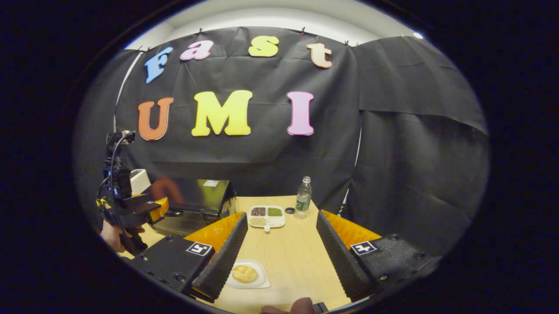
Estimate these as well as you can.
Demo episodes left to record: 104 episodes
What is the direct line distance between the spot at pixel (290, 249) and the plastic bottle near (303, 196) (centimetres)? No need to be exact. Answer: about 24cm
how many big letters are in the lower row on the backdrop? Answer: three
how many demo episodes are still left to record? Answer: 104 episodes
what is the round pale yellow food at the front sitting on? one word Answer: plate
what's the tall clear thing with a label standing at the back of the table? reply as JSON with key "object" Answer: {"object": "bottle"}
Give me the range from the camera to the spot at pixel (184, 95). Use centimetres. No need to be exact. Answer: about 60cm
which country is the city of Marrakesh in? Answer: Morocco
